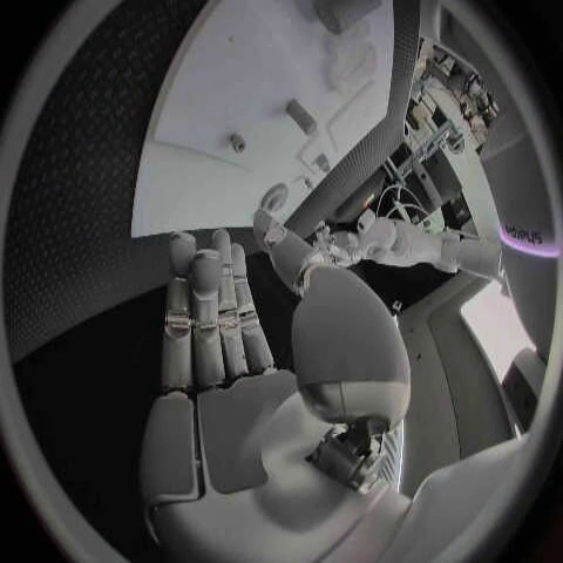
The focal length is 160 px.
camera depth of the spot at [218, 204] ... 22.0 centimeters
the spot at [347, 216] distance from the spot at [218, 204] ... 181.6 centimeters
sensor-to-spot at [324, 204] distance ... 60.1 centimeters
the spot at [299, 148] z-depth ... 22.3 centimeters
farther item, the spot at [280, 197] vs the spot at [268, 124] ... The spot at [280, 197]
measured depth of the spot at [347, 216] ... 169.6 centimeters
